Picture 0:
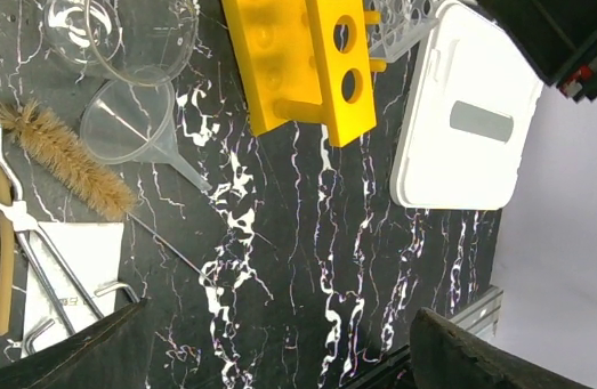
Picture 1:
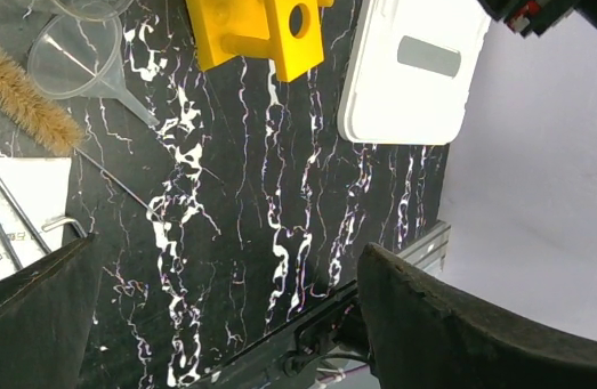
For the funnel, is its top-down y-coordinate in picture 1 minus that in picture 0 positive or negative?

negative

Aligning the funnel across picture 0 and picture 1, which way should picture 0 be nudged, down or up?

up

